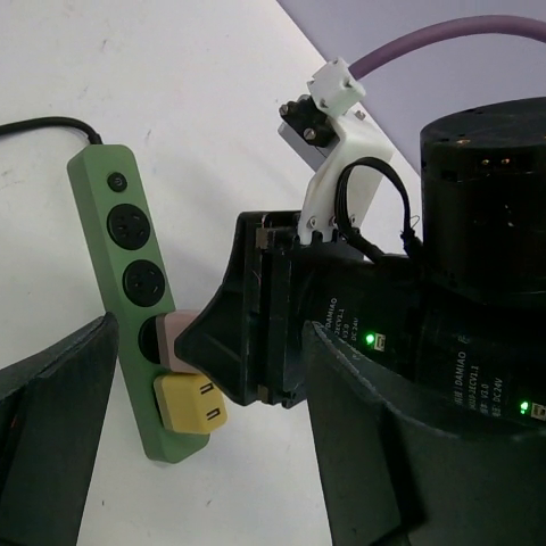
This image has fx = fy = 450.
Tell me: right or left, which way does the green power strip have to move to be centred across the width of the photo?
1) right 2) left

1)

Should the robot shift its gripper right or left to close the space between the gripper and the yellow plug?
1) left 2) right

1)

Can you tell me whether moving the gripper 9 cm forward would bring its fingertips beyond the yellow plug?
1) No 2) Yes

2)

To land on the yellow plug, should the green power strip move up or down on screen?
1) down 2) up

1)

